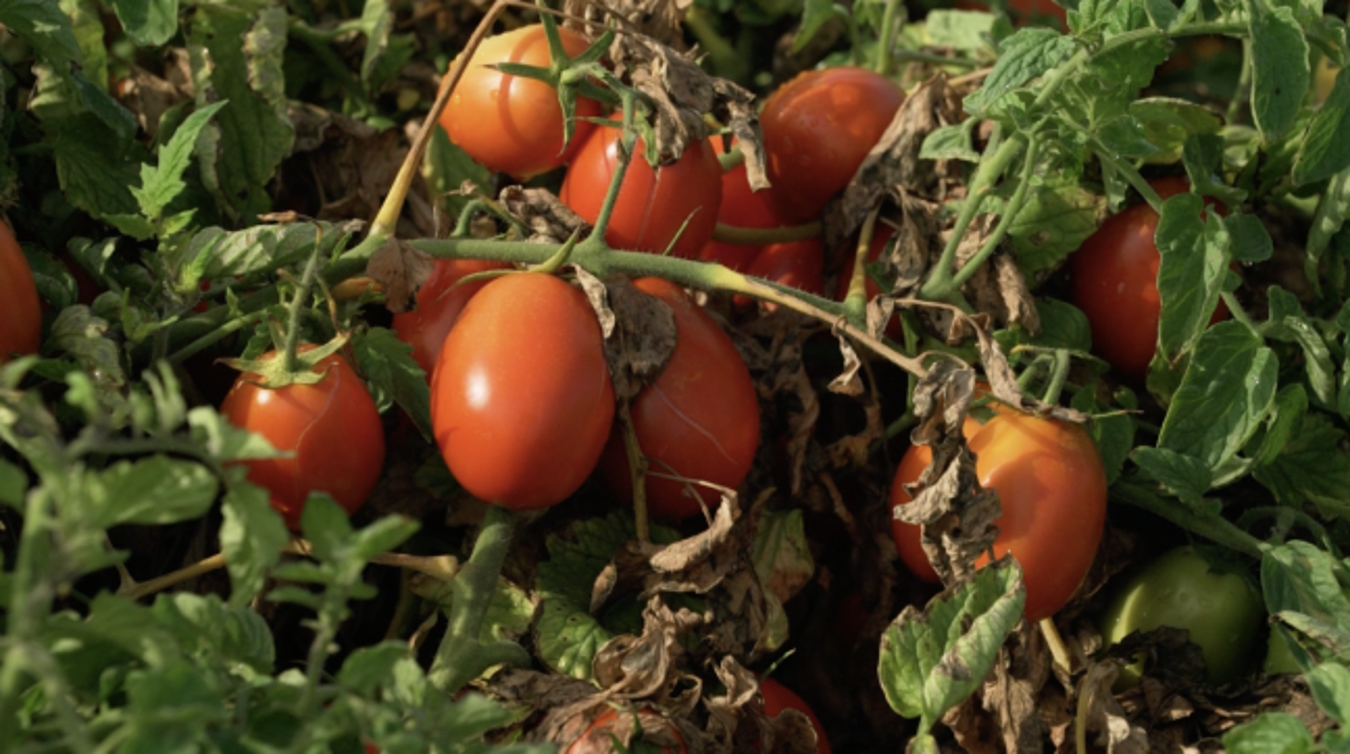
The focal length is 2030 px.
* **d(the plum tomato at <690, 415>, the green leaf at <1188, 271>):** 14.9 centimetres
* **distance from camera to the plum tomato at <690, 415>:** 58.1 centimetres
* **distance the unripe green tomato at <1192, 611> to the point at <307, 155>:** 32.4 centimetres
* **the green stem at <1190, 519> distance from the point at <1001, 602>:** 11.0 centimetres
* **spatial distance the point at <540, 588> to the point at <1330, 248>:** 27.5 centimetres
* **the green leaf at <1188, 271> z-depth:** 58.5 centimetres
* **depth of the green stem at <1190, 519>:** 61.6 centimetres
* **camera depth of the unripe green tomato at <1192, 611>:** 62.3 centimetres
